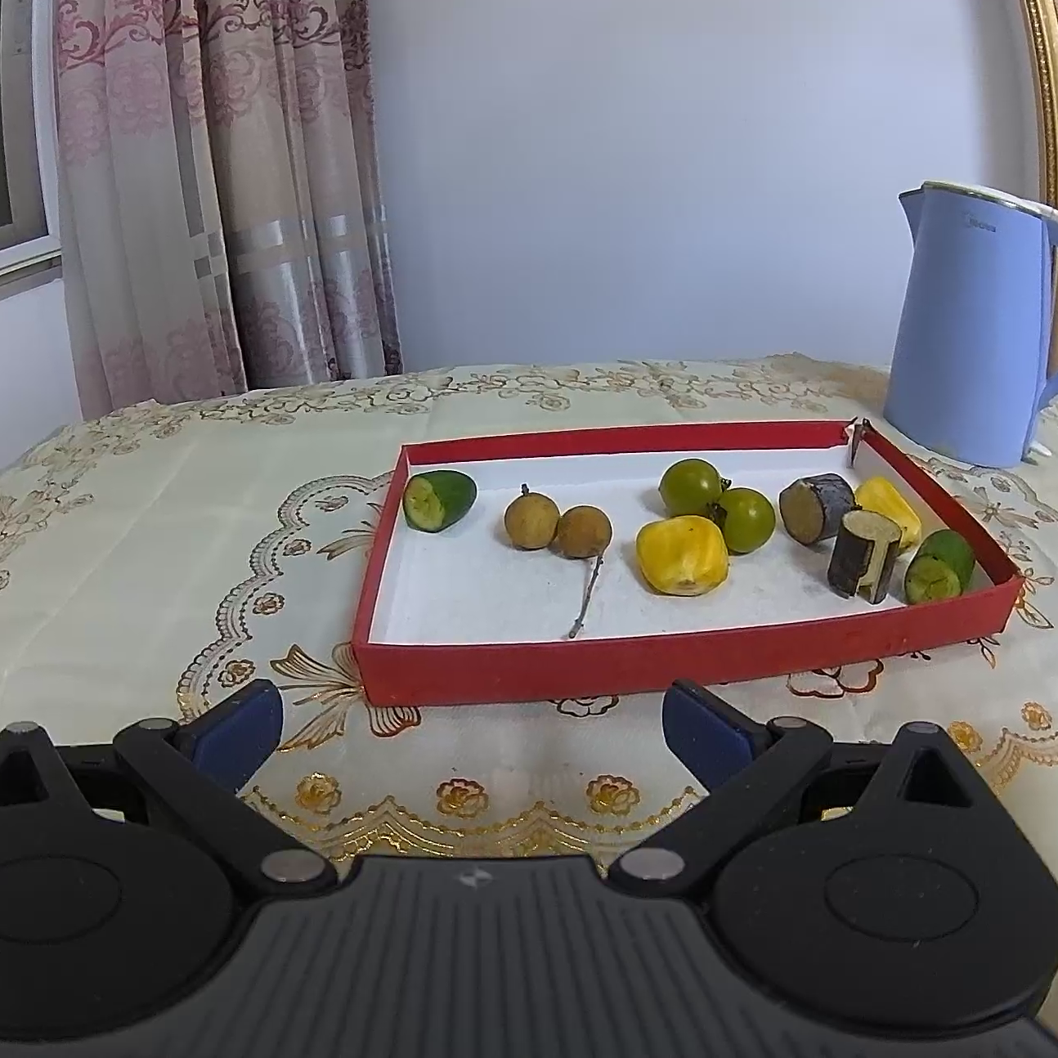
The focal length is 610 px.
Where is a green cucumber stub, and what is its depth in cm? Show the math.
Pixel: (439, 500)
Edge pixels: (439, 470), (439, 531)
Size in the image = 531 - 470 = 61 px
Actual size: about 3.4 cm
Depth = focal length * actual size / size in the image = 610 * 3.4 / 61 = 34.0 cm
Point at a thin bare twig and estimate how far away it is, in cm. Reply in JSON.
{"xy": [590, 585], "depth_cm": 28.7}
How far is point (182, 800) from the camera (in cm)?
7.3
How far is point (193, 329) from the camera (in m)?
0.77
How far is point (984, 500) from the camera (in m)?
0.33
